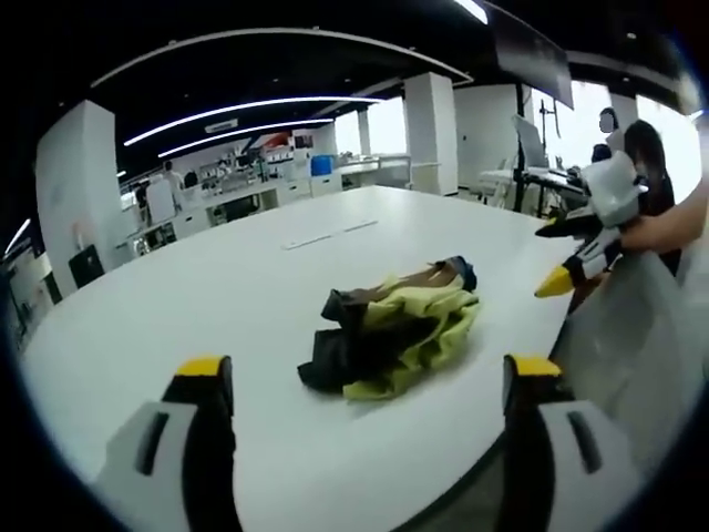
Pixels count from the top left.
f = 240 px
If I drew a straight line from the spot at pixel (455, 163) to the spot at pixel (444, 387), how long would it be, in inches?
About 203.0 inches, straight-line.

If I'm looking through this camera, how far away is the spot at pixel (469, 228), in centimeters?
Looks like 60.3 centimeters.

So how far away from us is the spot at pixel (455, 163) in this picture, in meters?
Estimated at 4.471 meters.

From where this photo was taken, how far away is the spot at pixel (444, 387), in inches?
Close to 8.2 inches.

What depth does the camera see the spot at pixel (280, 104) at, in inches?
Roughly 196.2 inches.

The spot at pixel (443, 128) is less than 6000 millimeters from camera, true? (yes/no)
Yes

